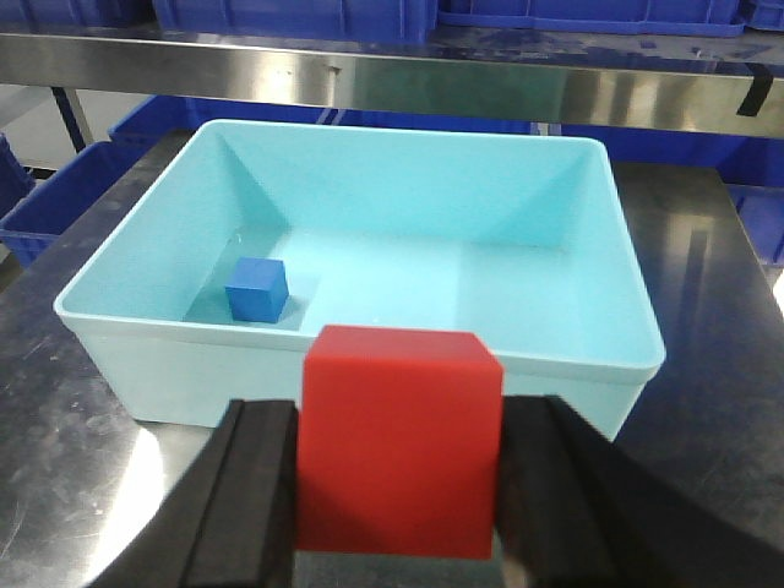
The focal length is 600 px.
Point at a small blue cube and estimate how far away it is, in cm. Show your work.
Location: (255, 290)
Edge pixels: (225, 288), (288, 291)
Apparent span = √((288 − 225)² + (291 − 288)²) = 63 px
True span ≈ 5.0 cm
Distance = focal length × true span ÷ apparent span = 600 × 5.0 ÷ 63 = 47.6 cm
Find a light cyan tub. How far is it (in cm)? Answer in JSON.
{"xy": [417, 288], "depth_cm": 48.3}
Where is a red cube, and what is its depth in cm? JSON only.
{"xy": [403, 447], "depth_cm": 10.0}
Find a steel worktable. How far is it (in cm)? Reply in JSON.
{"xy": [86, 429], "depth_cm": 38.1}
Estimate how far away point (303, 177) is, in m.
0.516
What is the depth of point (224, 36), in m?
0.670
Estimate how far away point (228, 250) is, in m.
0.524
